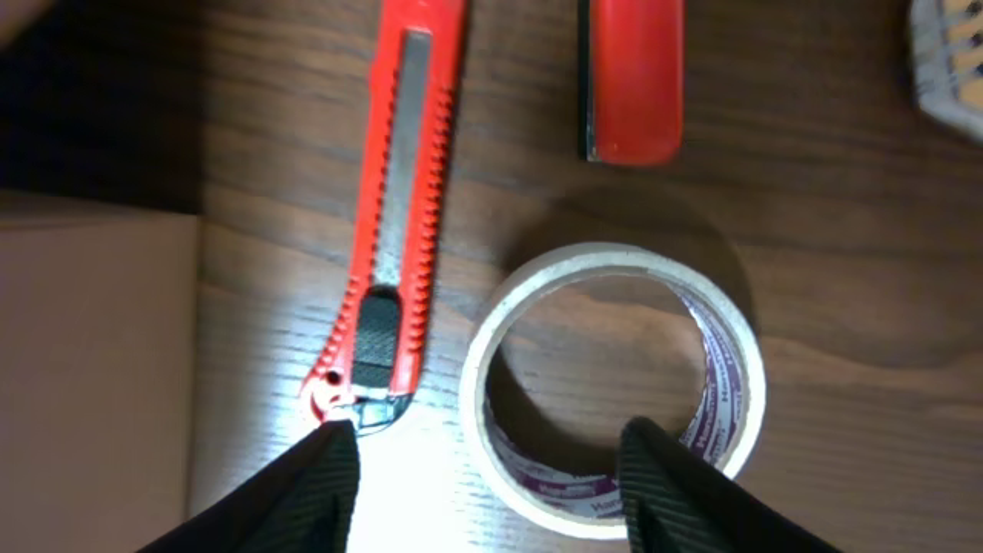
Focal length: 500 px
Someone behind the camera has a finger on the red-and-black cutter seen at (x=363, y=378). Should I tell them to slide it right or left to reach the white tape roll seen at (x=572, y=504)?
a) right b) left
a
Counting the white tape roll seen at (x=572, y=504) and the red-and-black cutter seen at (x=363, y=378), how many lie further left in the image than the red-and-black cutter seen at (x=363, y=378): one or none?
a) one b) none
b
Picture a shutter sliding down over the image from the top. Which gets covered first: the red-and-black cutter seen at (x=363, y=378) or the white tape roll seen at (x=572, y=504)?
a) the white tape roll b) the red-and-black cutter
b
